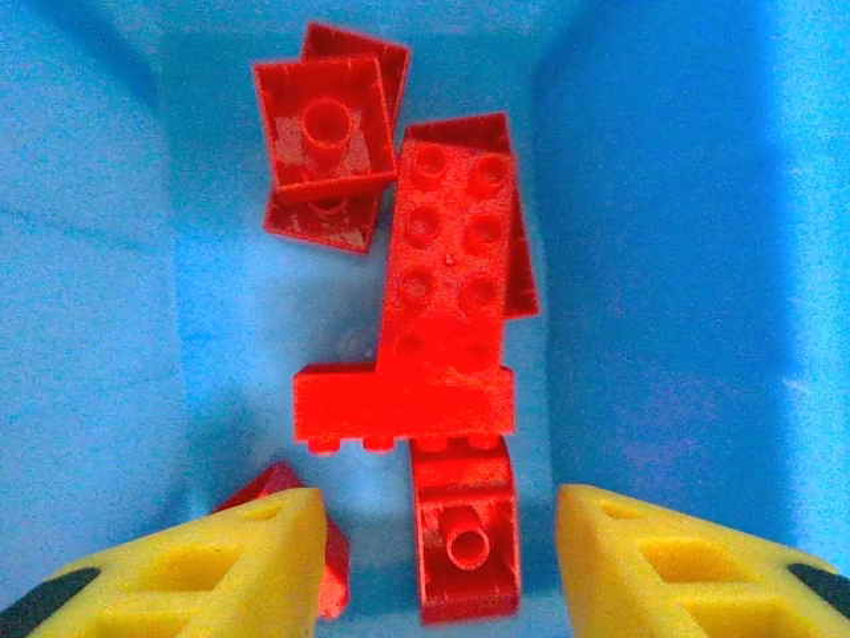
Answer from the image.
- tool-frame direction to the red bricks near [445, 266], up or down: up
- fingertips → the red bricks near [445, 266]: 6.9 cm
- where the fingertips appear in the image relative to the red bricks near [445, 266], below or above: below
